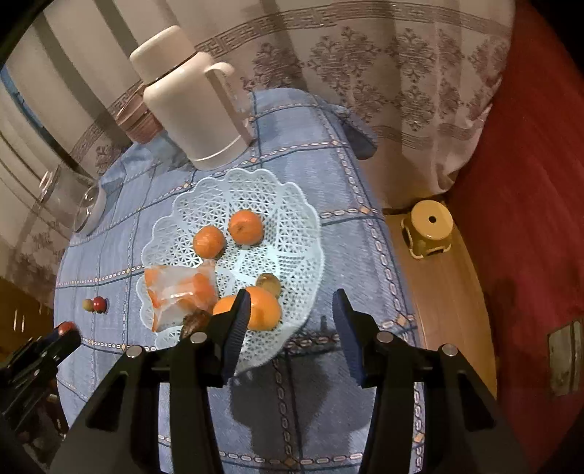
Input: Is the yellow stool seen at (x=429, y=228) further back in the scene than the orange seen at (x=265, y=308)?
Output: Yes.
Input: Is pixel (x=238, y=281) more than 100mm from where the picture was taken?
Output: Yes.
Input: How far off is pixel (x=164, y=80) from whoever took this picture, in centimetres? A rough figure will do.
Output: That's 21cm.
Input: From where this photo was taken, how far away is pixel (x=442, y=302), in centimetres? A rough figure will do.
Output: Approximately 74cm.
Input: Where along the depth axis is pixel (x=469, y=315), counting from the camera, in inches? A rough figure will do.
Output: Around 26in.
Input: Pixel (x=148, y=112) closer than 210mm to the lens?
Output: No.
